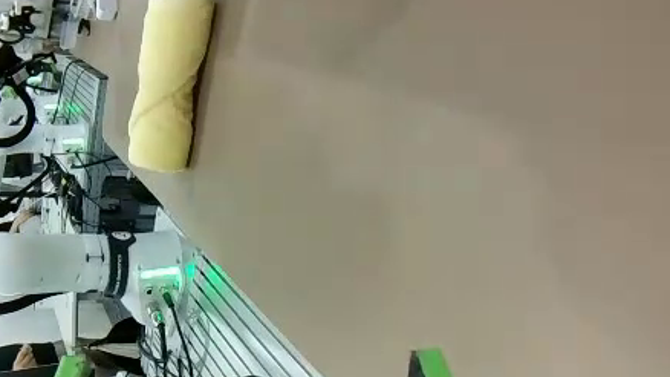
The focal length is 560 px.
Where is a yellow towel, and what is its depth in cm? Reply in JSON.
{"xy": [178, 17], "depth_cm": 60.6}
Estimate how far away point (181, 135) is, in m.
0.659
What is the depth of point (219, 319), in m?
0.931
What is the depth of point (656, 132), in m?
0.209
